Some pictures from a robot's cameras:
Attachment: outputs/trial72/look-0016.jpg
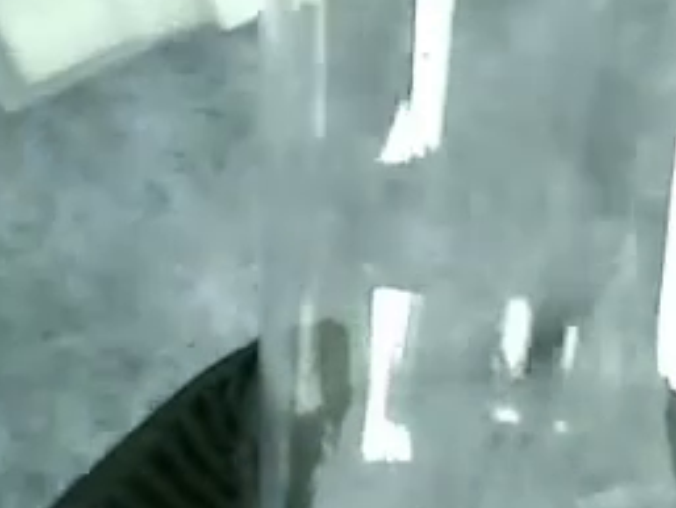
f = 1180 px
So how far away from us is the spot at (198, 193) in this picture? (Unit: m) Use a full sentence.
The camera sees the spot at (198, 193) at a depth of 0.154 m.
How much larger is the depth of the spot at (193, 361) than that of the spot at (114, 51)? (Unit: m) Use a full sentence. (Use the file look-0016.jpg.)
The extra depth of the spot at (193, 361) over the spot at (114, 51) is 0.025 m.
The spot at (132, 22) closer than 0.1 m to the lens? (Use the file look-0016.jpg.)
nope
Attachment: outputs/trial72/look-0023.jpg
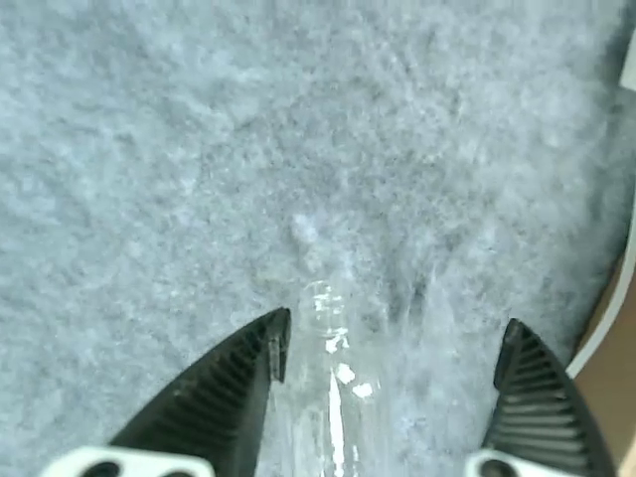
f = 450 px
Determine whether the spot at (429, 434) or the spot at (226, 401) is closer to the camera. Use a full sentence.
Of the spot at (429, 434) and the spot at (226, 401), the shallower in depth is the spot at (226, 401).
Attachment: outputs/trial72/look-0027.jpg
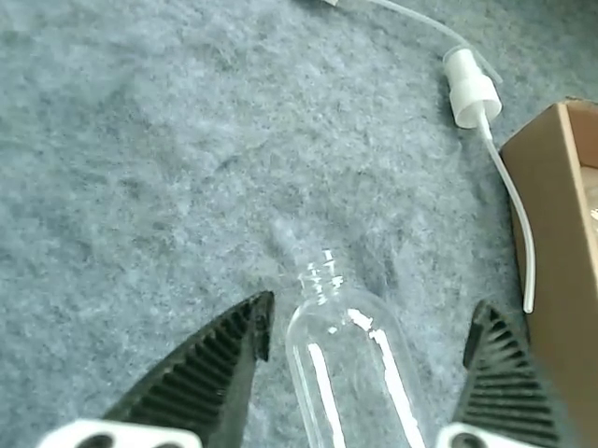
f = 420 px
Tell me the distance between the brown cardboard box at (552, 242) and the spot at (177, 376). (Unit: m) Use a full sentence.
A string stretched from the brown cardboard box at (552, 242) to the spot at (177, 376) would measure 0.166 m.
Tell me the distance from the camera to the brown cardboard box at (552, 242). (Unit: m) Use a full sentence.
Seen from the camera, the brown cardboard box at (552, 242) lies at a depth of 0.185 m.
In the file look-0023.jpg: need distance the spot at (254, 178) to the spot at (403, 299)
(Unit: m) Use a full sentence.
Between the spot at (254, 178) and the spot at (403, 299), the distance is 0.071 m.
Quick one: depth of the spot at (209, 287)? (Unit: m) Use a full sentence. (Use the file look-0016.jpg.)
The distance from the camera to the spot at (209, 287) is 0.159 m.
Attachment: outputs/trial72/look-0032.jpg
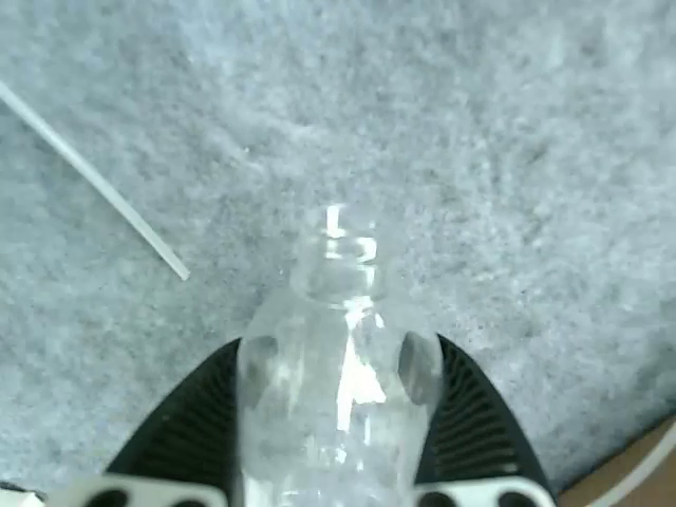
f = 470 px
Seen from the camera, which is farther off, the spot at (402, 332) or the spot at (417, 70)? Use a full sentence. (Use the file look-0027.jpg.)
Of the spot at (402, 332) and the spot at (417, 70), the one sitting further away is the spot at (417, 70).
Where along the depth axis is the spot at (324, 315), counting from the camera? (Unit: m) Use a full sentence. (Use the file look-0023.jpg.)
The camera is separated from the spot at (324, 315) by 0.169 m.
